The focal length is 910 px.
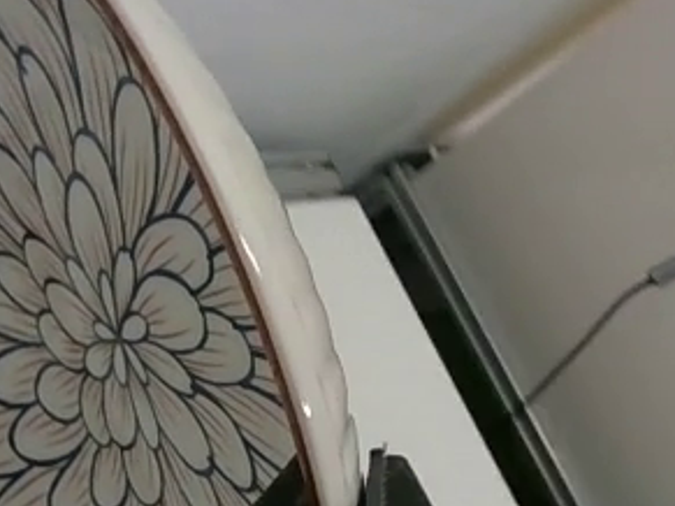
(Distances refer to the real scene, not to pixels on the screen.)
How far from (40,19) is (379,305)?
61.4 cm

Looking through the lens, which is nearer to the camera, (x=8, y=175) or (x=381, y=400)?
(x=8, y=175)

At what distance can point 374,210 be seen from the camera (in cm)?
106.5

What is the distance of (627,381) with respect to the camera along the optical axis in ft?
2.990

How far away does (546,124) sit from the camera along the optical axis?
0.942 meters

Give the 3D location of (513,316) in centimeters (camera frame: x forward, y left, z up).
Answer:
(98.3, -19.3, -7.0)

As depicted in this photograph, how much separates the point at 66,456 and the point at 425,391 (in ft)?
1.838

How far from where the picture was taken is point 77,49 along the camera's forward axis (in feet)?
0.543

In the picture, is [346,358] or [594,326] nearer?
[346,358]

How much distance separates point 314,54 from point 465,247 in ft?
1.177

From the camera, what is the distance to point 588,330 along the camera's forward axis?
3.051 feet

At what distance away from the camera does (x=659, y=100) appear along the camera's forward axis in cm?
87.1

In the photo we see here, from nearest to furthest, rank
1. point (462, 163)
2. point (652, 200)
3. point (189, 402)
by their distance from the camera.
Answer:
point (189, 402), point (652, 200), point (462, 163)

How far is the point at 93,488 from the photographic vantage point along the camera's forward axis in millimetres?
206

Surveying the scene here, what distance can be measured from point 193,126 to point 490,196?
0.895m

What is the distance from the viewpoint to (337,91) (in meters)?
0.810

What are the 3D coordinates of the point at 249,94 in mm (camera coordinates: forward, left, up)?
(733, 68, 122)

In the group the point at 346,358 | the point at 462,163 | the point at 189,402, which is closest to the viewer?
the point at 189,402

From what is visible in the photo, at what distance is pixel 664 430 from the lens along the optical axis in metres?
0.891

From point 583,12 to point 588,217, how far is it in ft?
0.647

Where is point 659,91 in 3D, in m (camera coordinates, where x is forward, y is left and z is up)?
(0.870, -0.308, 0.153)
